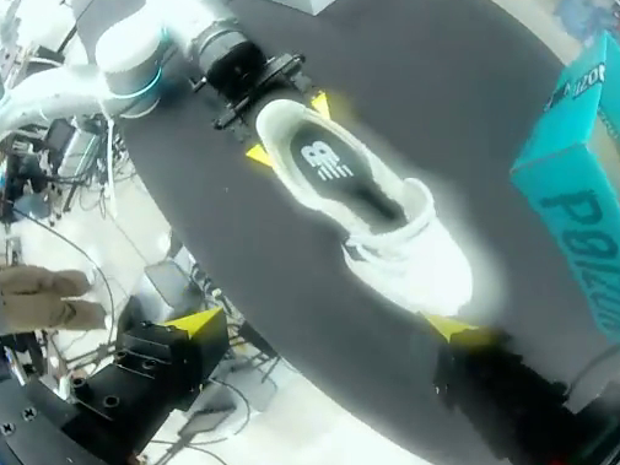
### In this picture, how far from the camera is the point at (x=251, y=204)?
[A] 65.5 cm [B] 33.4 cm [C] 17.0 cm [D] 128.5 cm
B

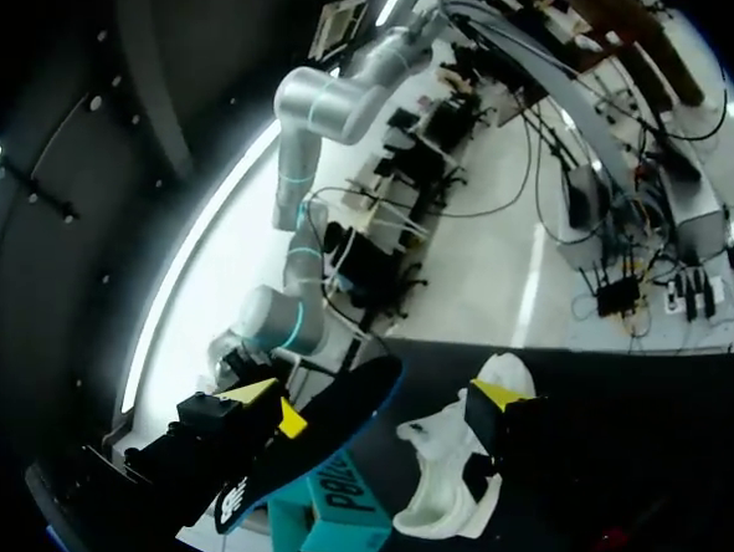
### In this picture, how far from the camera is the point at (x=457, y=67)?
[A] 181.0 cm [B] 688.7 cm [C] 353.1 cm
C

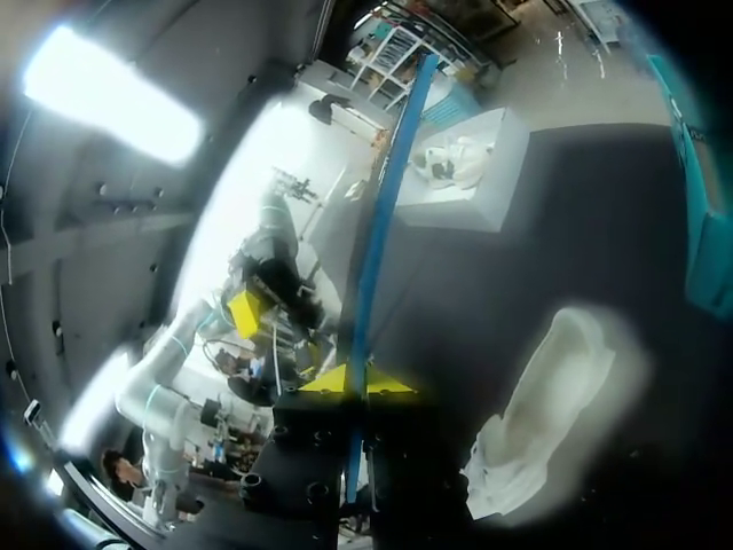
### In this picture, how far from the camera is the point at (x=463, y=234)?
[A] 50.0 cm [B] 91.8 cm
A

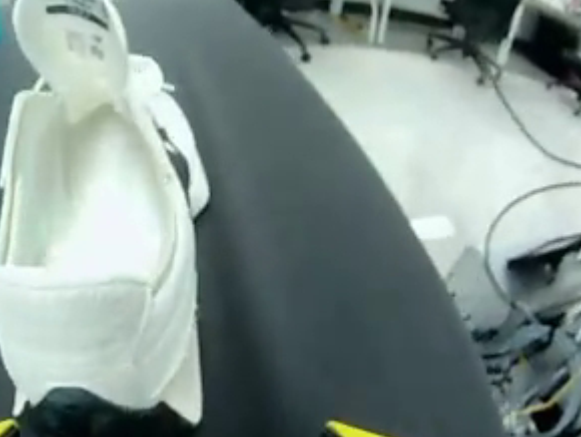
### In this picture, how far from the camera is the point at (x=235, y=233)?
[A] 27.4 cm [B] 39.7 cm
A

